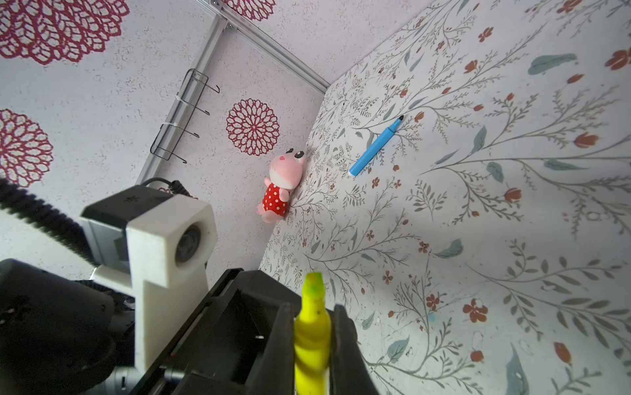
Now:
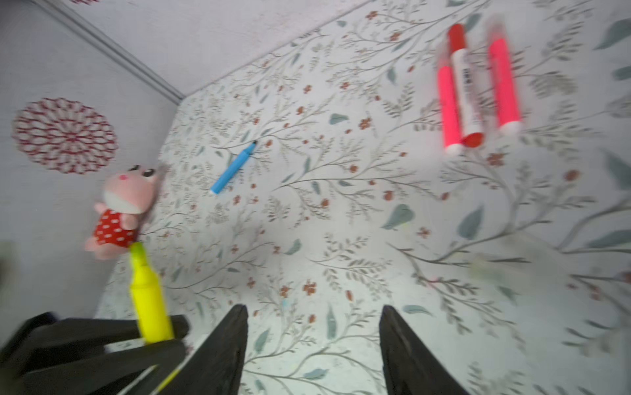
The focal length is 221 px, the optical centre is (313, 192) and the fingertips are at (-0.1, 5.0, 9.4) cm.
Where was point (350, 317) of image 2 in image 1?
[564, 389]
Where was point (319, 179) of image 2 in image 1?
[502, 159]
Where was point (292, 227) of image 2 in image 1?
[449, 223]
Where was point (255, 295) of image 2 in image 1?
[392, 292]
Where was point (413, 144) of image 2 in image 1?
out of view
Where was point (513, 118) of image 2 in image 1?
out of view
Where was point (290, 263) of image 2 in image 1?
[443, 269]
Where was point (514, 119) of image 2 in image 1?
out of view
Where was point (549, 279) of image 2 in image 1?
out of view
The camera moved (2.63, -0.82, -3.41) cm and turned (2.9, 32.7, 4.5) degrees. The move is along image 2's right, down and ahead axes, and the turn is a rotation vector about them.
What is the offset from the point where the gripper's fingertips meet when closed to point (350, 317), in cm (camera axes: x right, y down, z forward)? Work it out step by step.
Match in image 1: (564, 389)
Lens distortion: small
With the camera's turn undone = (564, 389) rotated by (-2.9, -32.7, -4.5) degrees = (389, 329)
Disparity in x = 389 - 350 = 39 px
Pixels from centre = 389 - 313 = 76 px
Depth = (focal length * move right - pixels from centre * move ahead) / disparity = (221 * 2.63 - 76 * (-3.41)) / 39 = (581.23 - (-259.16)) / 39 = 840.39 / 39 = 21.5 cm
Right of the camera ~ 3.6 cm
Down from the camera ~ 11.4 cm
Offset = (right, down, depth) - fingertips = (3.6, 11.4, 21.5) - (-0.1, 5.0, 9.4) = (3.7, 6.4, 12.1) cm
Between the fingers? no
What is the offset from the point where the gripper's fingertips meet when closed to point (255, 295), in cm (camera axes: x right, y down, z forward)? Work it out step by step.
Match in image 1: (392, 292)
Lens distortion: small
With the camera's turn undone = (392, 292) rotated by (-2.9, -32.7, -4.5) degrees = (270, 300)
Disparity in x = 270 - 255 = 15 px
Pixels from centre = 270 - 313 = -43 px
Depth = (focal length * move right - pixels from centre * move ahead) / disparity = (221 * 2.63 - (-43) * (-3.41)) / 15 = (581.23 - 146.63) / 15 = 434.6 / 15 = 29.0 cm
Right of the camera ~ -7.6 cm
Down from the camera ~ 12.6 cm
Offset = (right, down, depth) - fingertips = (-7.6, 12.6, 29.0) - (-0.1, 5.0, 9.4) = (-7.5, 7.6, 19.6) cm
Between the fingers? no
